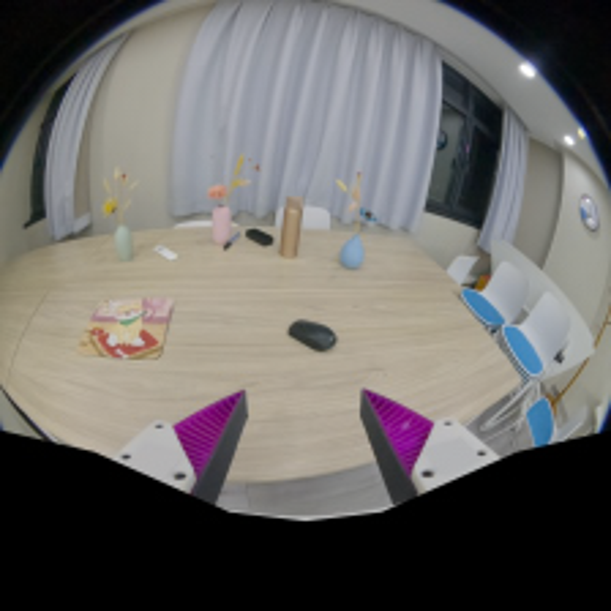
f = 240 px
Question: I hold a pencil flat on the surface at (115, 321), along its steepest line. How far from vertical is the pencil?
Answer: ~89 deg

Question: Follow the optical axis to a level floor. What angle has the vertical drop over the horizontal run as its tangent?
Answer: ~37 deg

